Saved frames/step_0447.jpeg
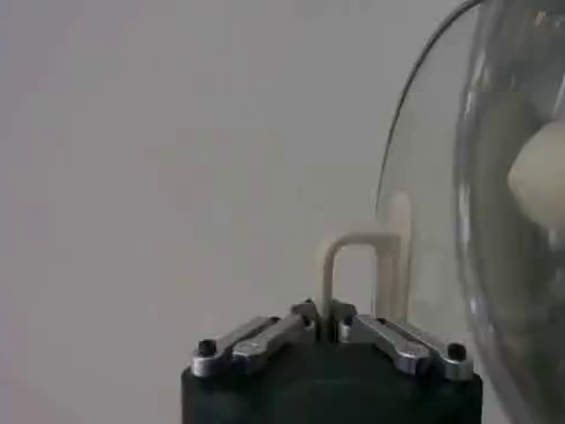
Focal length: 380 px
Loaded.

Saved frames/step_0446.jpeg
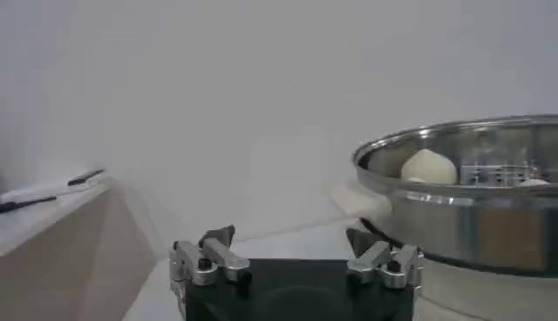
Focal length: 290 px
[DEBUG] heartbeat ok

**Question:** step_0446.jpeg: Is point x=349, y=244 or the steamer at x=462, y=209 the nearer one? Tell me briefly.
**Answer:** Of point x=349, y=244 and the steamer at x=462, y=209, the camera is closer to the steamer at x=462, y=209.

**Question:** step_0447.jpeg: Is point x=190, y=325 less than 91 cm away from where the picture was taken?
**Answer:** Yes

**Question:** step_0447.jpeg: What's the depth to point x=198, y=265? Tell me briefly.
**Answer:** The distance between the lens and point x=198, y=265 is 50.3 cm.

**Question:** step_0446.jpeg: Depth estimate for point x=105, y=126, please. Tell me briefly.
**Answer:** The camera is separated from point x=105, y=126 by 61.3 cm.

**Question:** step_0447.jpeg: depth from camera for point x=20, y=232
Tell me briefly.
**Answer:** Point x=20, y=232 appears at a camera distance of 52.4 cm.

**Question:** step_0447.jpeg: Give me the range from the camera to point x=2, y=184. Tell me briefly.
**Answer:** The z-distance from the camera to point x=2, y=184 is 52.0 cm.

